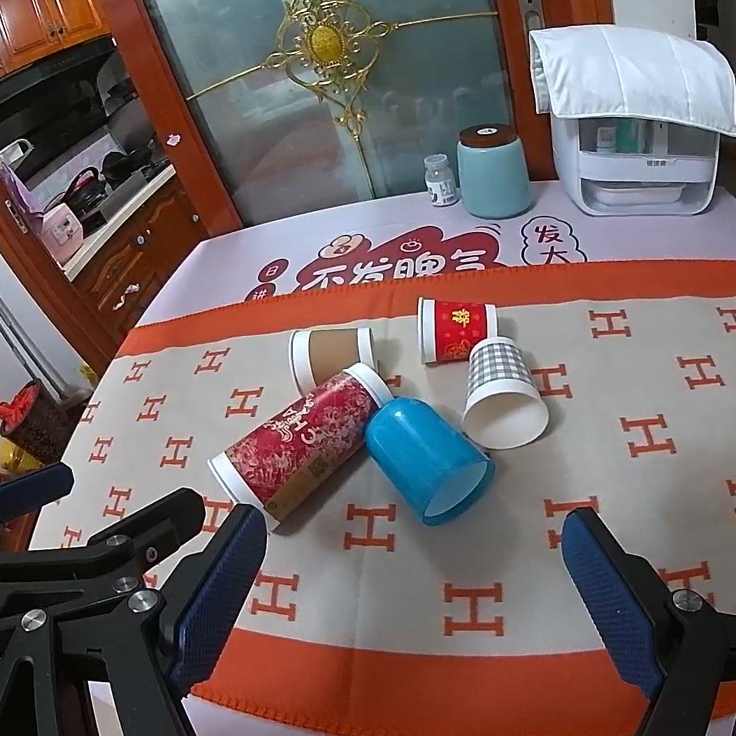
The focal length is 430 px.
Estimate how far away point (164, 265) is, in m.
1.73
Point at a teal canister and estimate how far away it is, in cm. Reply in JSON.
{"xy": [490, 153], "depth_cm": 58.1}
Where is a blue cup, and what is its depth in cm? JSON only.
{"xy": [435, 469], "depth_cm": 34.4}
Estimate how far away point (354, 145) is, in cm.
77.9
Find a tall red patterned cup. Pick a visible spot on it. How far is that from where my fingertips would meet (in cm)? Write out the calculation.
Where the fingertips would meet: at (416, 519), depth ≈ 12.9 cm
Tall red patterned cup: at (288, 456), depth ≈ 37.1 cm
Ahead = object depth - fingertip depth = 37.1 - 12.9 = 24.2 cm
Right of the fingertips ≈ -11.2 cm
Down from the fingertips ≈ 1.3 cm
Total distance = sqrt(ahead^2 + right^2 + down^2) = sqrt(24.2^2 + (-11.2)^2 + 1.3^2) = 26.7 cm
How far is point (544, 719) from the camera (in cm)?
25.4
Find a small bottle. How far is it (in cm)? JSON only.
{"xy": [439, 175], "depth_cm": 69.6}
